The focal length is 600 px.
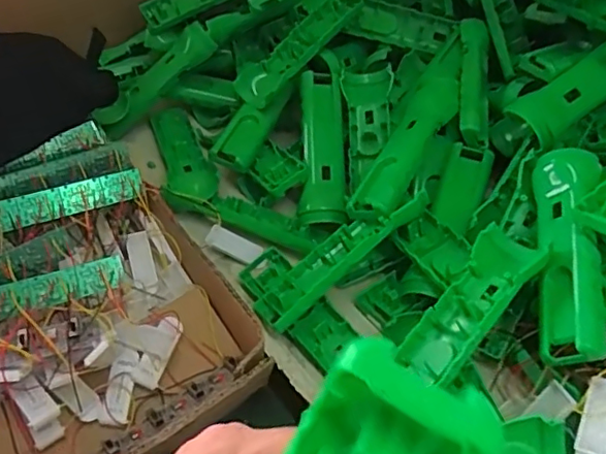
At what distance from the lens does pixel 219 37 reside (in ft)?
1.96

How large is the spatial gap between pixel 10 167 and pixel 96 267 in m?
0.11

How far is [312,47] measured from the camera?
1.885ft

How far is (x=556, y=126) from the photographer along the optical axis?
506 millimetres

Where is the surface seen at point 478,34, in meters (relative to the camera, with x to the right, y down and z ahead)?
(0.170, -0.187, 0.586)

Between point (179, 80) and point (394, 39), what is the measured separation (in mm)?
233

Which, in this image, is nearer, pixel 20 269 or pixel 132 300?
pixel 20 269

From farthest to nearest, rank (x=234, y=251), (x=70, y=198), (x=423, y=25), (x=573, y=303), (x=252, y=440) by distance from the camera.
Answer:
(x=423, y=25)
(x=234, y=251)
(x=70, y=198)
(x=573, y=303)
(x=252, y=440)

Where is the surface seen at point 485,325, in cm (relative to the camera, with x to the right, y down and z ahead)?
(11.7, 6.3, 40.4)

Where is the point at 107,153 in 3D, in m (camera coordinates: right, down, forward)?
(-0.165, -0.062, 0.492)

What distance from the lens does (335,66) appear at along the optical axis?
57.5cm

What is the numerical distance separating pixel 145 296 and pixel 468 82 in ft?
1.16

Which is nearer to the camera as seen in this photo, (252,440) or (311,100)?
(252,440)

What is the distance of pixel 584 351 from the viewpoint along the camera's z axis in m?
0.39

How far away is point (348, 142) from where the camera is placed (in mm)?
572

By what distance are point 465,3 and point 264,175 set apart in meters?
0.29

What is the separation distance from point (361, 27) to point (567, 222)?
1.021 ft

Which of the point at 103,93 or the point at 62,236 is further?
the point at 103,93

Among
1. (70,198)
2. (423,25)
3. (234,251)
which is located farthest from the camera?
(423,25)

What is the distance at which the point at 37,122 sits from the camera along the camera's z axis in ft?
1.47

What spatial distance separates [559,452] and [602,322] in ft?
0.28

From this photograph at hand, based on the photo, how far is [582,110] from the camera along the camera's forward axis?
0.51m

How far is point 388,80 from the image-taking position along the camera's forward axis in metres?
0.58
